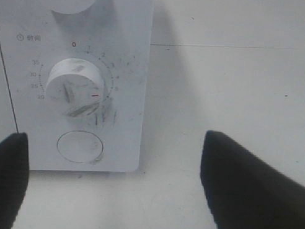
Laterally, the timer knob @ x=73, y=87 lies away from the gripper tips by 1.0in left.
The approach depth from the fingertips to the round button @ x=79, y=146 is about 4.1in.
Lining my fingers up with the round button @ x=79, y=146 takes a sideways move of 1.0in left.
The approach depth from the fingertips to the timer knob @ x=73, y=87 is about 2.9in.
